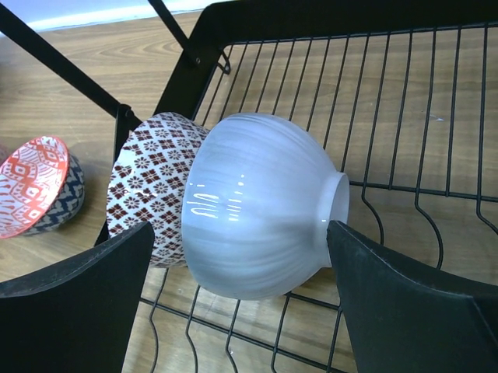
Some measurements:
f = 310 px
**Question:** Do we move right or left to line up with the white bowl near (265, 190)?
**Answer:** right

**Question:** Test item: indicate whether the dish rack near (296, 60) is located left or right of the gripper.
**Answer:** right

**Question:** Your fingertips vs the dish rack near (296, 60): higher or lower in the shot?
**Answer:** lower

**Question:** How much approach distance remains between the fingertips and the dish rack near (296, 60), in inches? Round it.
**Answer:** about 9 inches

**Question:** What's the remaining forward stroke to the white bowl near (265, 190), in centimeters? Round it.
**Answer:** about 1 centimeter

